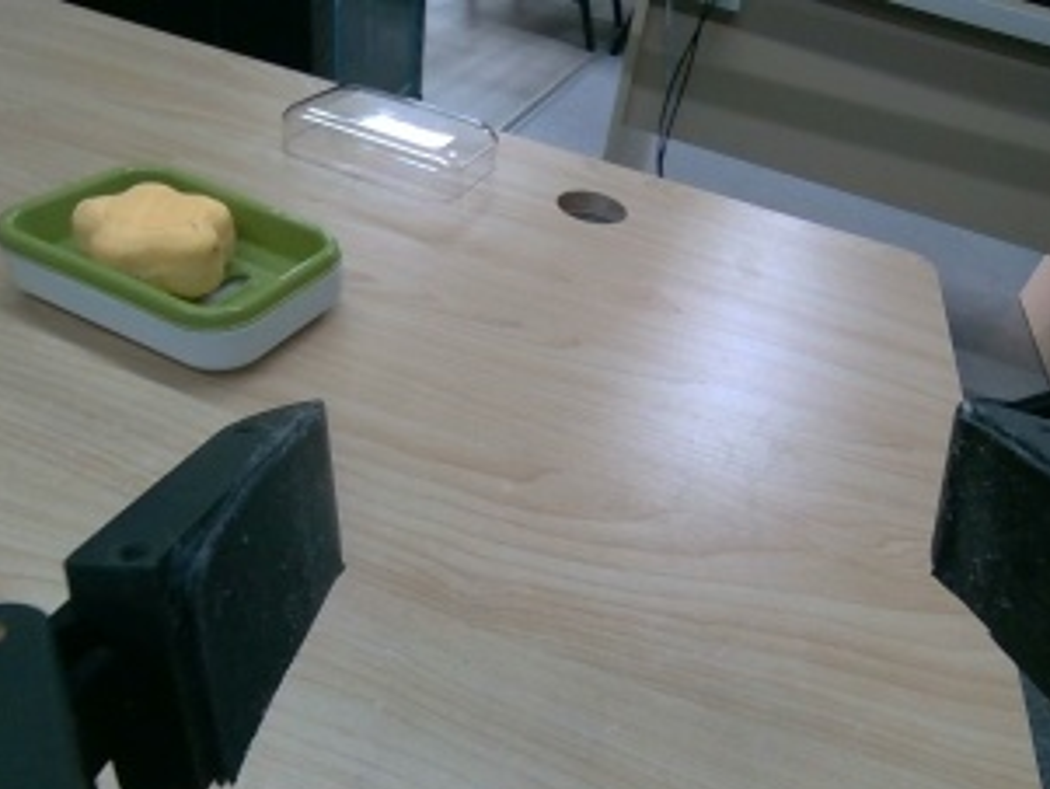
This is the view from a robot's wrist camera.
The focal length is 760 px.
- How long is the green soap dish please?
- About 5.4 in.
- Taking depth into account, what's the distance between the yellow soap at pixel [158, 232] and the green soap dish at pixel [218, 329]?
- Close to 2.3 in.
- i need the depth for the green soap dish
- Approximately 12.3 in.
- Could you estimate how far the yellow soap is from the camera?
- Close to 12.9 in.
